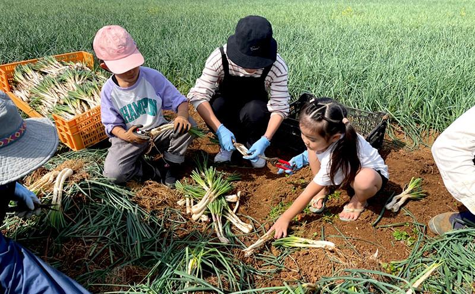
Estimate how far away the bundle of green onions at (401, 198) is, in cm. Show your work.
Endpoints: (422, 178), (390, 210)
True span ≈ 30.4 cm
Apparent span = √((422 − 390)² + (210 − 178)²) = 45 px
Focal length ≈ 300 px
Depth = focal length × true span / apparent span = 300 × 30.4 / 45 = 202.7 cm
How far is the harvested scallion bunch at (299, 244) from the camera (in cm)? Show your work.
Endpoints: (274, 241), (335, 245)
True span ≈ 34.6 cm
Apparent span = √((335 − 274)² + (245 − 241)²) = 61 px
Depth = focal length × true span / apparent span = 300 × 34.6 / 61 = 170.2 cm
